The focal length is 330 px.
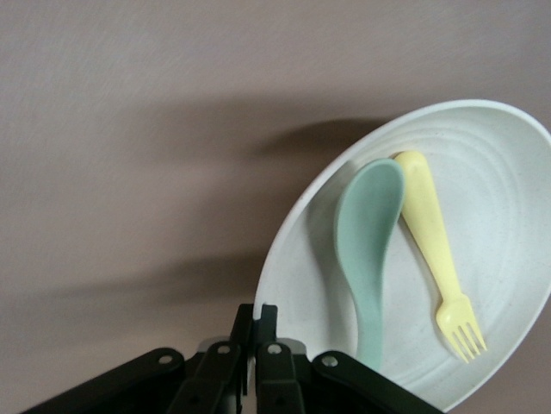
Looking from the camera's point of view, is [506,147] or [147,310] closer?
[506,147]

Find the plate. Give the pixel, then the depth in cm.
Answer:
[508, 224], 19.7 cm

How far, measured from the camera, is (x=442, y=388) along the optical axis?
0.210 metres

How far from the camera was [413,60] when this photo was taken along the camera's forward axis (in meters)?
0.176

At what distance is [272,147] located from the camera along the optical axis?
17.8 centimetres

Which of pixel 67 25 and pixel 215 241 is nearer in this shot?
pixel 67 25

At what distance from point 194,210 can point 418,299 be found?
14.7cm

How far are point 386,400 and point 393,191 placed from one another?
0.096m

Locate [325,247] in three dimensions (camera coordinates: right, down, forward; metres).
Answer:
(0.024, 0.019, 0.171)

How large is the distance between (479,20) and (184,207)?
0.186 metres

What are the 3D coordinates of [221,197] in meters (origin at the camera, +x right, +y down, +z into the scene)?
(-0.031, -0.007, 0.181)

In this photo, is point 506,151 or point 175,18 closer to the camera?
point 175,18

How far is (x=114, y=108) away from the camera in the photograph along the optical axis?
0.518 ft

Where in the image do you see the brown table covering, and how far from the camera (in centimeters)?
[130,129], 16.2 centimeters

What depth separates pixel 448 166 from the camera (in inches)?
7.08

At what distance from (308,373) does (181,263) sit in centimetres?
10.3

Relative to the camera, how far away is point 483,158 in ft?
0.583

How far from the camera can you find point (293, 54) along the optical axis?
16.5 cm

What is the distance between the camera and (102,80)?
154 millimetres
